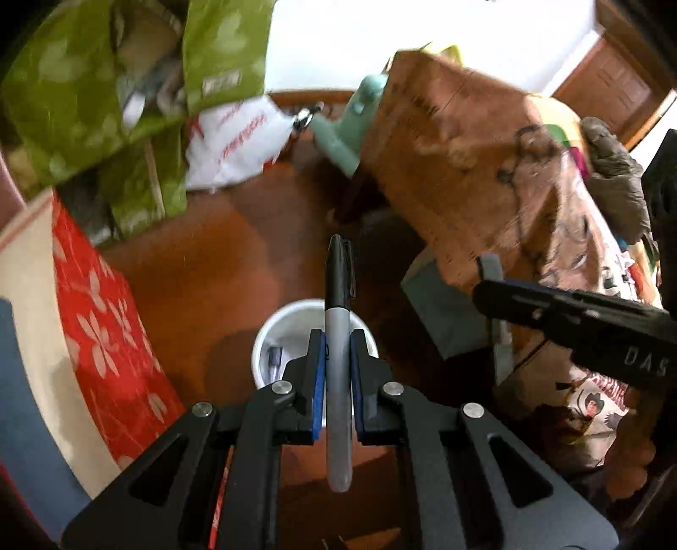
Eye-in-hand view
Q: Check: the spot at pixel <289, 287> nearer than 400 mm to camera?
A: no
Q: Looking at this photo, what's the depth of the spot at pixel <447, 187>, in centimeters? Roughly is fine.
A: 34
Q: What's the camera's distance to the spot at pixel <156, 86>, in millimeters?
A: 220
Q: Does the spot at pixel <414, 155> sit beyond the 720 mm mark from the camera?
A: no
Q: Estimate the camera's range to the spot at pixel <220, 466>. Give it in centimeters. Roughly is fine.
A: 6
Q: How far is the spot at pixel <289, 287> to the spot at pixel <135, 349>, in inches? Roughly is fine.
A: 14
